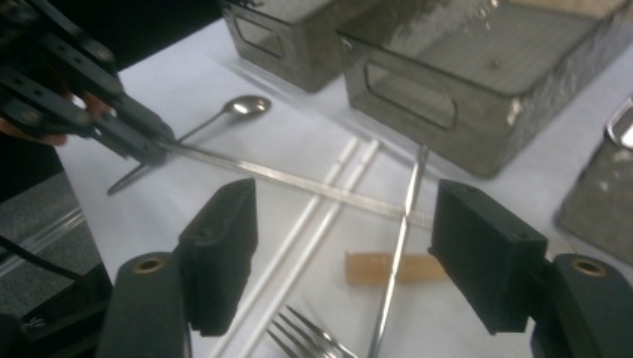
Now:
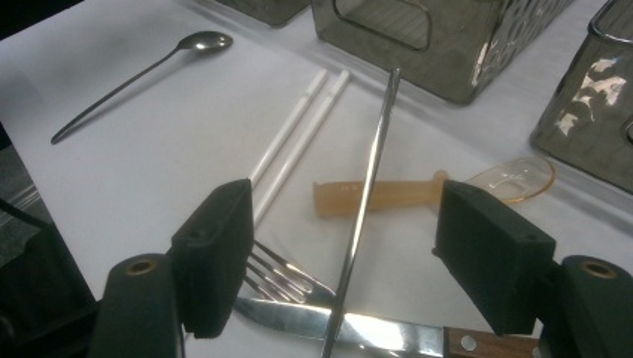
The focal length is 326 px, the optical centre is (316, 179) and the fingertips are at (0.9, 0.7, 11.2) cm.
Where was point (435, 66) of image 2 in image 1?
[460, 142]
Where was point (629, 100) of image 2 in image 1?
out of view
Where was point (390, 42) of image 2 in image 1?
[418, 118]
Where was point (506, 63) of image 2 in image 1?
[529, 139]
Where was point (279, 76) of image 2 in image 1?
[314, 141]
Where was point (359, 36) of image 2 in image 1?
[387, 108]
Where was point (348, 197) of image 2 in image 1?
[378, 269]
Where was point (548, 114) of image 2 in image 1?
[570, 197]
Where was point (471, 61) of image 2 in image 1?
[493, 142]
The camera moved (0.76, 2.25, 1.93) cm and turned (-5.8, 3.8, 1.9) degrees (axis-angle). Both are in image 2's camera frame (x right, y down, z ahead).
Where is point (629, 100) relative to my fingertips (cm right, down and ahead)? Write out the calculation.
In image 1: out of view, so can't triangulate
Depth by eye ≈ 14.1 cm
Right of the camera ≈ 13.7 cm
Down from the camera ≈ -3.4 cm
Offset = (right, down, depth) - fingertips = (13.7, -3.4, 14.1) - (0.9, 0.7, 11.2) = (12.8, -4.1, 2.9) cm
Between the fingers? no
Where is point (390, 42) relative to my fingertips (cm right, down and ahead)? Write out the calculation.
In image 1: (418, 118)
Lens distortion: small
With the camera's turn undone = (418, 118) rotated by (5.8, -3.8, -1.9) degrees = (394, 81)
Disparity in y = 81 - 42 = 39 px
Pixels from centre = 81 - 179 = -98 px
Depth = (focal length · move down - pixels from centre · move ahead) / disparity = (326 · 2.25 - (-98) · 1.93) / 39 = (733.5 - (-189.14)) / 39 = 922.64 / 39 = 23.7 cm
Right of the camera = (x - centre x) · depth / focal length = (390 - 316) · 23.7 / 326 = 5.4 cm
Down from the camera = (y - centre y) · depth / focal length = (42 - 179) · 23.7 / 326 = -10.0 cm
Offset = (right, down, depth) - fingertips = (5.4, -10.0, 23.7) - (0.9, 0.7, 11.2) = (4.5, -10.7, 12.5) cm
Between the fingers? no
